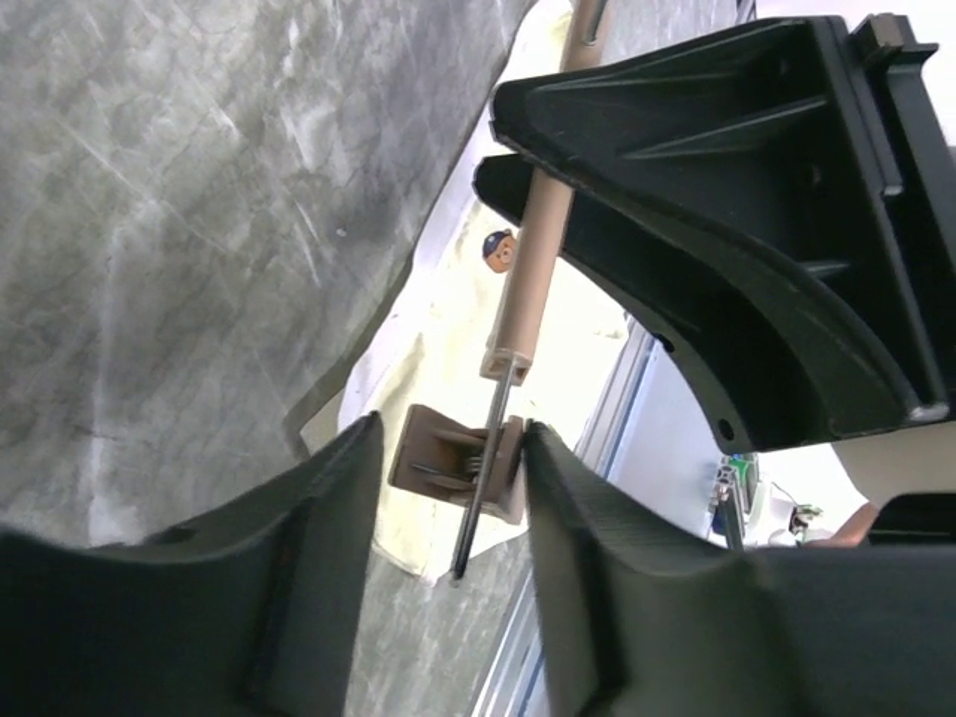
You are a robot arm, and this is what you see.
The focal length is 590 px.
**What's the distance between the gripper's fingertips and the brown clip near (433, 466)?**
13 mm

